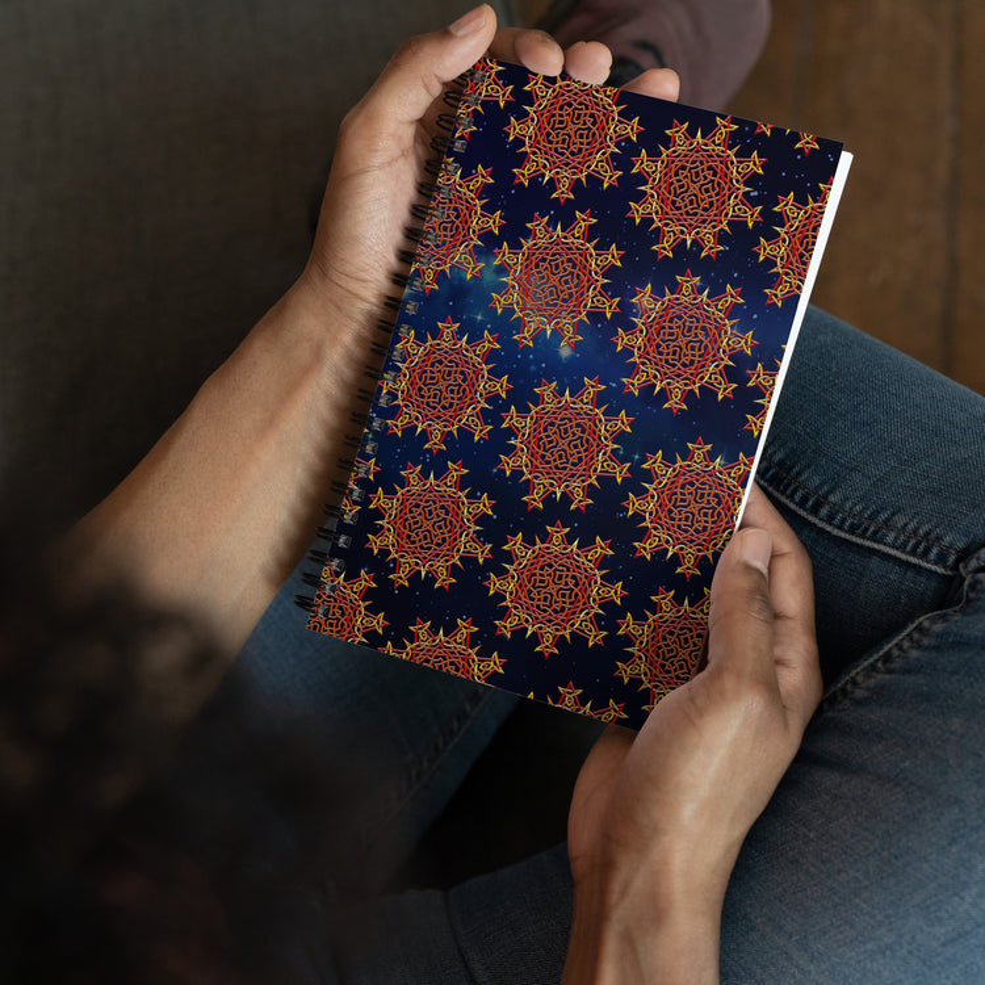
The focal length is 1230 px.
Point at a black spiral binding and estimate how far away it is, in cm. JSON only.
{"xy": [385, 350], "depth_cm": 47.7}
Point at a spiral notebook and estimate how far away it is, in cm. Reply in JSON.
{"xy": [573, 390], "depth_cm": 41.7}
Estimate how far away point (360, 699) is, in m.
0.481
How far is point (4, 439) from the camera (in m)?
0.513
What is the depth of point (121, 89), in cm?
53.8
